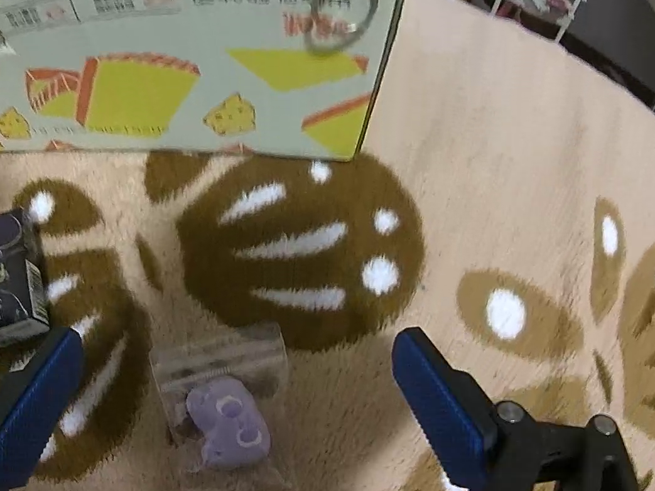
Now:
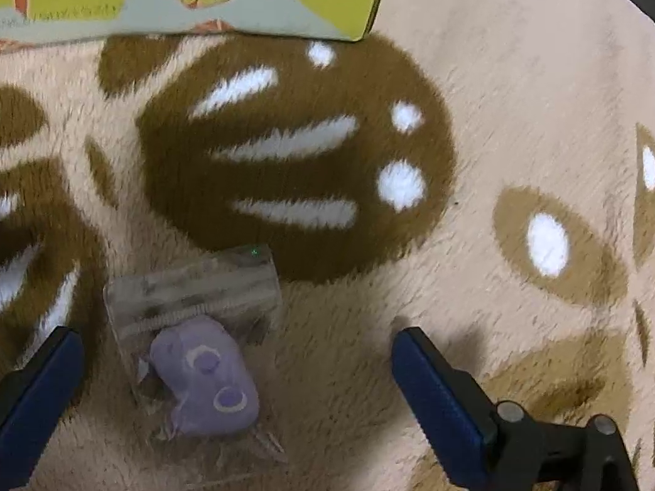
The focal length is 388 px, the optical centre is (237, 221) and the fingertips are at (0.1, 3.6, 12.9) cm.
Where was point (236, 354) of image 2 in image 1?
[253, 404]
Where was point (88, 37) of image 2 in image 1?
[134, 149]
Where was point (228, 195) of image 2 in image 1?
[248, 285]
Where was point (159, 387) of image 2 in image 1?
[192, 428]
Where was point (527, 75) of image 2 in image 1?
[492, 172]
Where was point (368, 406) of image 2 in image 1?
[356, 441]
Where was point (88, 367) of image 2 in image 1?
[130, 414]
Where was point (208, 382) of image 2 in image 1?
[232, 423]
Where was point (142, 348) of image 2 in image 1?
[179, 399]
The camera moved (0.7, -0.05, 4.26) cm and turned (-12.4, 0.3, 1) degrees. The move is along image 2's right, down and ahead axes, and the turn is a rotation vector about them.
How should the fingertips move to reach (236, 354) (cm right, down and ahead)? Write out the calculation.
In image 1: (253, 404)
Lens distortion: too large to triangulate
Depth: about 11.8 cm
Right of the camera: about 0.0 cm
Down from the camera: about 4.2 cm
From the fingertips = (right, down, depth) - fingertips = (0.0, 4.2, 11.8) - (0.1, 3.6, 12.9) = (-0.1, 0.6, -1.1) cm
If I closed now, would that point be between the fingertips? yes
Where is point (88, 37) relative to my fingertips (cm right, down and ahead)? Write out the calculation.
In image 1: (134, 149)
Lens distortion: too large to triangulate
Depth: about 14.6 cm
Right of the camera: about -6.5 cm
Down from the camera: about -8.0 cm
From the fingertips = (right, down, depth) - fingertips = (-6.5, -8.0, 14.6) - (0.1, 3.6, 12.9) = (-6.6, -11.6, 1.7) cm
If I closed now, would that point be between the fingertips? no
